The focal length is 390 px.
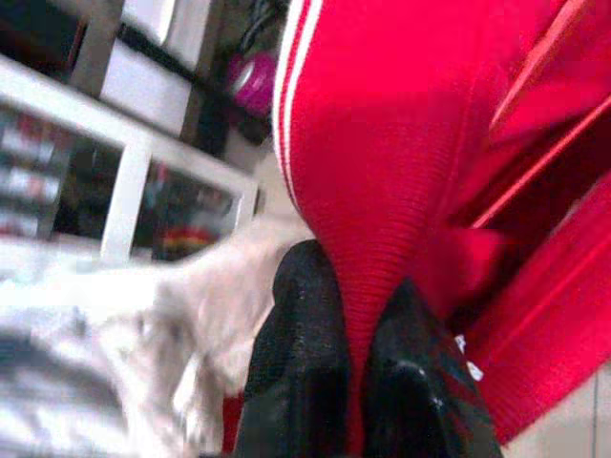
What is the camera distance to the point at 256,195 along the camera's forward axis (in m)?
1.135

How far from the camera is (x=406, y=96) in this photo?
2.66 inches

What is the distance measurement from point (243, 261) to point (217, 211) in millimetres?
785

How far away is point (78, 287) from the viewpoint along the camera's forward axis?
0.261 metres

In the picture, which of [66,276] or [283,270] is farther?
[66,276]

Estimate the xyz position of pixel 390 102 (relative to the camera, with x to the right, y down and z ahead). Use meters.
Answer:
(0.015, -0.023, 0.067)

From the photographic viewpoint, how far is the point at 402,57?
0.068 meters

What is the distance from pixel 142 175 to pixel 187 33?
370 millimetres

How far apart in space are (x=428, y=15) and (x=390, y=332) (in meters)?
0.057

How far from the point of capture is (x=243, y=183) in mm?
1081

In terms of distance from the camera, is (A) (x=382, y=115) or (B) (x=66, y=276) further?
(B) (x=66, y=276)

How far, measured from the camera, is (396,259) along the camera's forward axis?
2.47 inches

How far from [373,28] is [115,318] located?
25.7 centimetres

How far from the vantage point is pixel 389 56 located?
6.8 centimetres

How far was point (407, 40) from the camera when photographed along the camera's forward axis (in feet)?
0.225

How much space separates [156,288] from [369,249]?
237mm

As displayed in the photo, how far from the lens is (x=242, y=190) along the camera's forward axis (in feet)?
3.525

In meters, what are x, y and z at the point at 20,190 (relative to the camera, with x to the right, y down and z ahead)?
(-0.507, -0.076, 0.675)

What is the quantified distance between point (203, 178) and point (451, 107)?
94.6 centimetres

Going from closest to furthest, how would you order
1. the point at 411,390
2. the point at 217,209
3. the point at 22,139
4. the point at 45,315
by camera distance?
the point at 411,390, the point at 45,315, the point at 22,139, the point at 217,209

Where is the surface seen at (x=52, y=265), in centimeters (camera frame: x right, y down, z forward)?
(-45.1, 5.9, 67.7)

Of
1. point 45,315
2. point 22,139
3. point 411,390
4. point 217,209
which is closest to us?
point 411,390

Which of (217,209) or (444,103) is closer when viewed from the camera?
(444,103)
